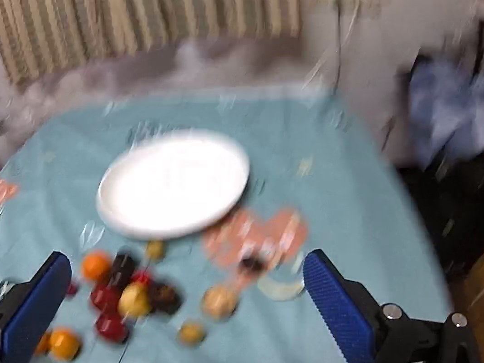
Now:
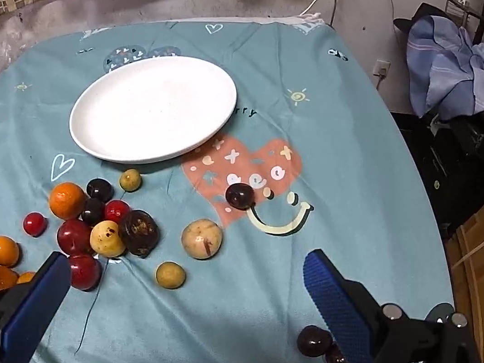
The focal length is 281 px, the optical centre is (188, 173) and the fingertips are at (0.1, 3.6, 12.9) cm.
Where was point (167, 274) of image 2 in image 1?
[188, 331]
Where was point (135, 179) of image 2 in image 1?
[160, 249]
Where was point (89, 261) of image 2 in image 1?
[118, 321]
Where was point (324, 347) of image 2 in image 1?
out of view
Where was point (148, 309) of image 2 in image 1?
[171, 361]
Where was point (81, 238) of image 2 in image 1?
[111, 300]
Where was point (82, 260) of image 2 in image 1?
[111, 319]
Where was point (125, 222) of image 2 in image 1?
[151, 288]
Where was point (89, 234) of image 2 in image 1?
[118, 297]
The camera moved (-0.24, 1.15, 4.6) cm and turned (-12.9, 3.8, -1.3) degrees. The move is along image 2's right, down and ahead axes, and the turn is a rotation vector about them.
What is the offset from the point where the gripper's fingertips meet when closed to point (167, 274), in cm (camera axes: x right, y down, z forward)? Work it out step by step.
In image 1: (188, 331)
Lens distortion: too large to triangulate
Estimated depth: about 25.2 cm
Right of the camera: about -2.0 cm
Down from the camera: about 9.5 cm
Offset = (right, down, depth) - fingertips = (-2.0, 9.5, 25.2) - (0.1, 3.6, 12.9) = (-2.1, 5.9, 12.3) cm
Between the fingers? no
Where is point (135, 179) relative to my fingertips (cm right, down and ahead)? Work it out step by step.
In image 1: (160, 249)
Lens distortion: small
With the camera's turn undone = (160, 249) rotated by (12.9, -3.8, 1.3) degrees = (141, 183)
Disparity in x = 141 - 135 = 6 px, too small to triangulate
Estimated depth: about 33.6 cm
Right of the camera = (x - centre x) * depth / focal length = (135 - 188) * 33.6 / 281 = -6.3 cm
Down from the camera = (y - centre y) * depth / focal length = (179 - 173) * 33.6 / 281 = 0.7 cm
Offset = (right, down, depth) - fingertips = (-6.3, 0.7, 33.6) - (0.1, 3.6, 12.9) = (-6.4, -2.9, 20.7) cm
Between the fingers? no
